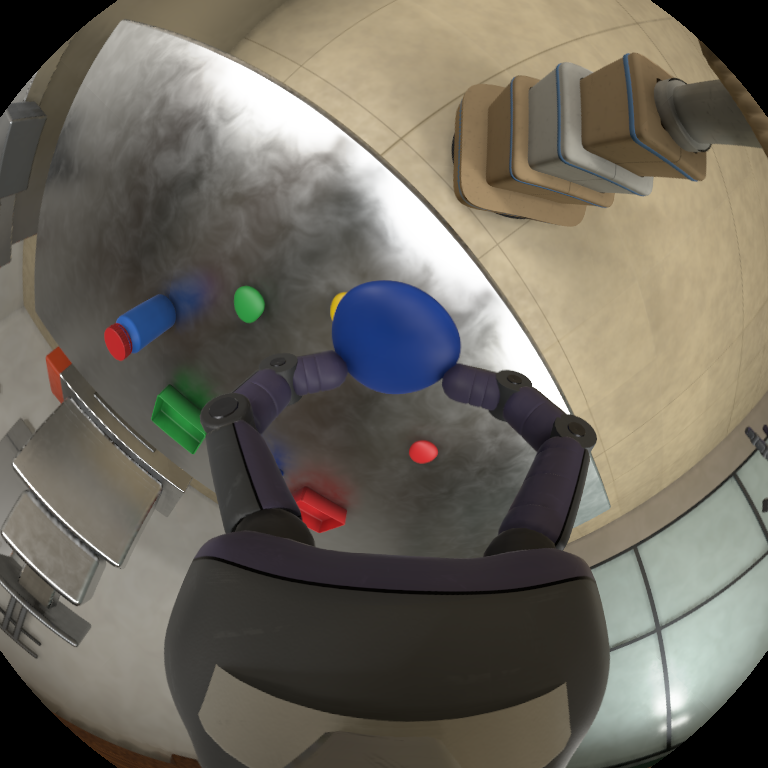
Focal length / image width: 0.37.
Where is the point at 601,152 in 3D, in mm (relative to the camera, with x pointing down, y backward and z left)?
(-436, -284, -410)

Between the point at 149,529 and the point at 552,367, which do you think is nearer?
the point at 552,367

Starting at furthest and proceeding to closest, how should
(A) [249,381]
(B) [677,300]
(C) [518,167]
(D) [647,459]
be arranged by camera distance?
(D) [647,459], (B) [677,300], (C) [518,167], (A) [249,381]

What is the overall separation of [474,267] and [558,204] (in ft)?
2.686

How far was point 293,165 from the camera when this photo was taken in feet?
0.879

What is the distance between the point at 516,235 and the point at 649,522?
11.741 feet

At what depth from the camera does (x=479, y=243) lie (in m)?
1.038

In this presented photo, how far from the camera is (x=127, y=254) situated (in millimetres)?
327

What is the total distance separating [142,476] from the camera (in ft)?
3.007

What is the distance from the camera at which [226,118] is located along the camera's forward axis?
217 mm

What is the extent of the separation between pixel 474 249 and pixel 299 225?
3.148 feet

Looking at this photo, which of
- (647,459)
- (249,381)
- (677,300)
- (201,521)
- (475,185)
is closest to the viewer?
(249,381)

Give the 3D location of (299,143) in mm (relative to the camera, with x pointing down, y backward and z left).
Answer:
(-300, -250, 106)

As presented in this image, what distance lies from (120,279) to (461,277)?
626 millimetres

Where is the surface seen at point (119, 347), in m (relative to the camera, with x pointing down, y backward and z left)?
(-0.055, -0.288, 0.397)

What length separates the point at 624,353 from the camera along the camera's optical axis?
1.226 metres

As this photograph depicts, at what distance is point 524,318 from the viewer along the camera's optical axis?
3.954 feet

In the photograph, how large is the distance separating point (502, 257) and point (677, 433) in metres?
2.451

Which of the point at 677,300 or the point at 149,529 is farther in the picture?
the point at 149,529

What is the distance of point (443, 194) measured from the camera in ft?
3.071

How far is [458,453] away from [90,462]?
1475 mm

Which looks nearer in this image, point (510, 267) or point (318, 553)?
point (318, 553)

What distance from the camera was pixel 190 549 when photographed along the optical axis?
2051mm
